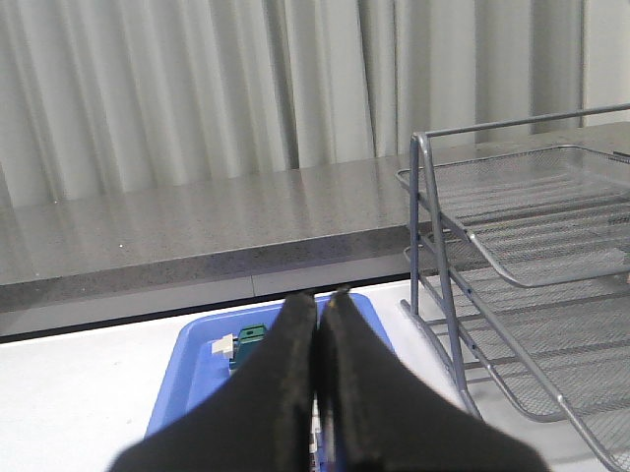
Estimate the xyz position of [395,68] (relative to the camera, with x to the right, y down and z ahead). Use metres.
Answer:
(0.219, -0.403, 1.335)

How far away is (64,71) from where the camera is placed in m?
1.261

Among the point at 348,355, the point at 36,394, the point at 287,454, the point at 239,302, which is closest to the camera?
the point at 287,454

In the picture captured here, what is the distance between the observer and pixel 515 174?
70.5 cm

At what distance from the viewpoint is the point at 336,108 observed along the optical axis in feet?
4.366

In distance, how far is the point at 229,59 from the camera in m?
1.310

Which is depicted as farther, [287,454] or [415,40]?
[415,40]

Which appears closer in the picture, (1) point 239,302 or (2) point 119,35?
(1) point 239,302

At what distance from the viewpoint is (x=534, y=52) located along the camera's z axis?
1.382 meters

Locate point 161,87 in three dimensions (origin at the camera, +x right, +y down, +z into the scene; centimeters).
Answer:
(-41.0, -33.9, 129.0)

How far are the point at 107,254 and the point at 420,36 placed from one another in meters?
0.990

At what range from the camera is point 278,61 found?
4.403 ft

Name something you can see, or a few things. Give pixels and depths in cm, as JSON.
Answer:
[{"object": "blue tray", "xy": [192, 364], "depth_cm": 60.4}, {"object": "rack", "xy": [522, 255], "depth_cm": 45.5}]

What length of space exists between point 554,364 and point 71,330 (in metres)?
0.682

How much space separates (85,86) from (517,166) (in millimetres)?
1102

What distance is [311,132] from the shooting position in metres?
1.383

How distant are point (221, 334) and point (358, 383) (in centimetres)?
61.8

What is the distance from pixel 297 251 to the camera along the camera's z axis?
75.7 cm
